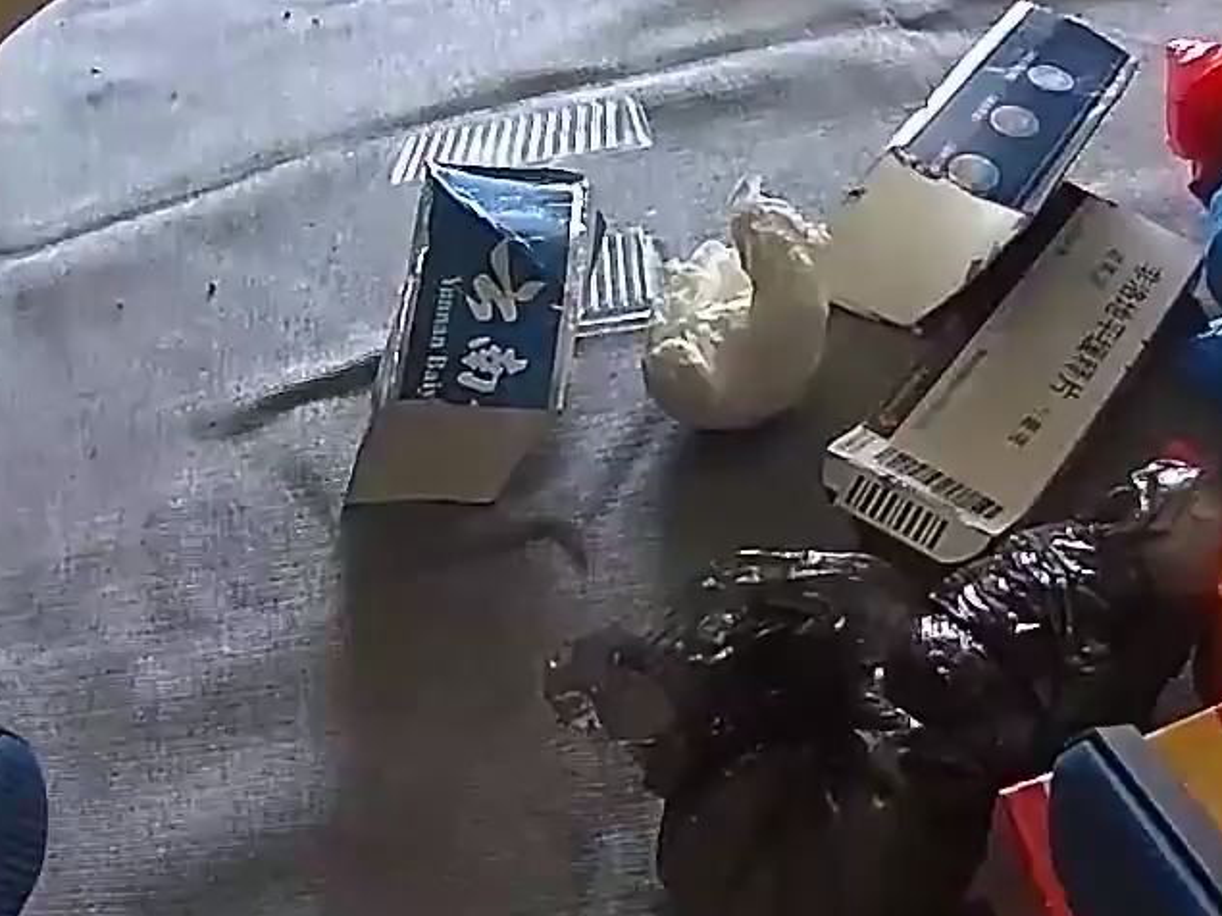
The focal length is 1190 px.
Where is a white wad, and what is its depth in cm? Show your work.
Location: (736, 328)
Edges: (702, 430), (784, 202)
Apparent size = sqrt((784 - 702)**2 + (430 - 202)**2) = 242 px
Real size ~ 5.8 cm
Depth = focal length * real size / apparent size = 1190 * 5.8 / 242 = 28.5 cm
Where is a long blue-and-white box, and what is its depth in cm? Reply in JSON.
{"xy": [1013, 118], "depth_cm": 27.3}
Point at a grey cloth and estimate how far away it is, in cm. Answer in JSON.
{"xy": [254, 905], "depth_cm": 23.9}
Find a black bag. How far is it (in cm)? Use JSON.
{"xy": [793, 770], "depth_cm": 19.0}
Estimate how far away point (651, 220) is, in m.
0.351
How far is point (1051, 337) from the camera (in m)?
0.268
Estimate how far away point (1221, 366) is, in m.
0.243
